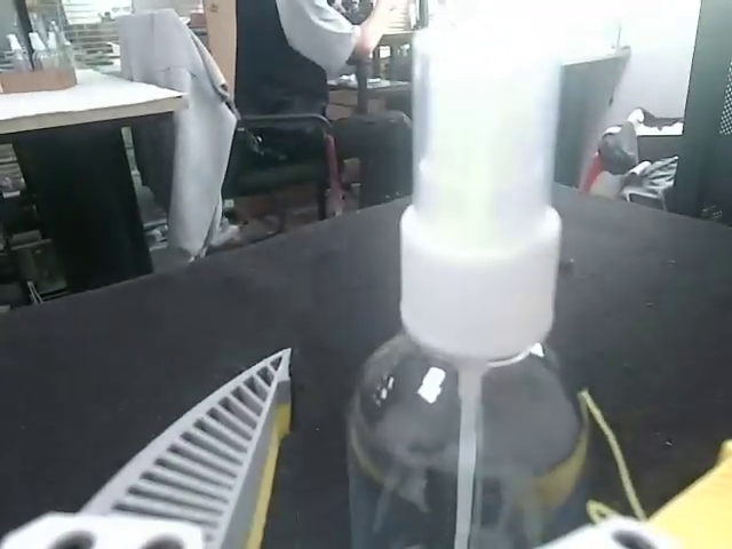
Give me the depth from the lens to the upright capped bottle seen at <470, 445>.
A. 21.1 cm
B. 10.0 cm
B
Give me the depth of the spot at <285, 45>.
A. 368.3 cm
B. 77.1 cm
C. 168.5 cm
C
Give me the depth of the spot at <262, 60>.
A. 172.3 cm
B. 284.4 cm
A
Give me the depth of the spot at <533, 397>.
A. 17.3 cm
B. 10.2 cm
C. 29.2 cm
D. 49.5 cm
B
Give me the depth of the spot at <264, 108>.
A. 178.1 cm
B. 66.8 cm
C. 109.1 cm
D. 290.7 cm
A
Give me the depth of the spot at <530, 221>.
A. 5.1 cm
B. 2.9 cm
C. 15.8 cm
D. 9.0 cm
D
